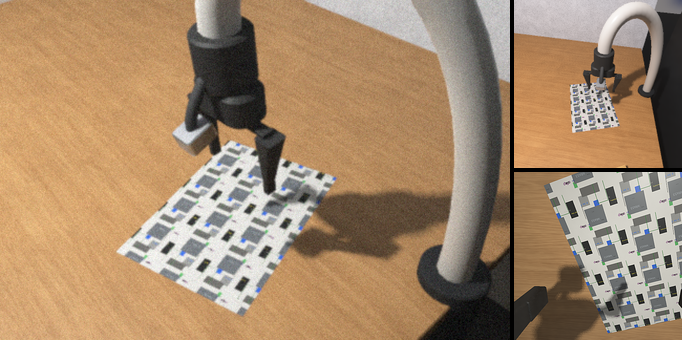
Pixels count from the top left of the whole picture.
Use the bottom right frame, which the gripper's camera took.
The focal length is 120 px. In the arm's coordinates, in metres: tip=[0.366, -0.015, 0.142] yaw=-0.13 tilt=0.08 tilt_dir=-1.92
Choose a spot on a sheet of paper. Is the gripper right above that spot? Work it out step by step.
Sheet of paper: pixel (634, 241)
Going straight down, the gripper lands at: (615, 250)
Error right in the picture: about 0.030 m
Error up in the picture: about 0.015 m
Picture right, in the arm's axes = (cos(yaw), sin(yaw)) = (cos(-0.13), sin(-0.13)) = (0.992, -0.130)
Picture up, in the arm's axes = (-sin(yaw), cos(yaw)) = (0.130, 0.992)
Move = error right * picture right + error up * picture up = 0.030 * (0.992, -0.130) + 0.015 * (0.130, 0.992) = (0.032, 0.011) m
Goal = tip + move = (0.366, -0.015) + (0.032, 0.011) = (0.398, -0.004) m
Length of the move = sqrt(0.032^2 + 0.011^2) = 0.034 m
Lined up (within 0.02 m)? 0.034 >= 0.02, so no
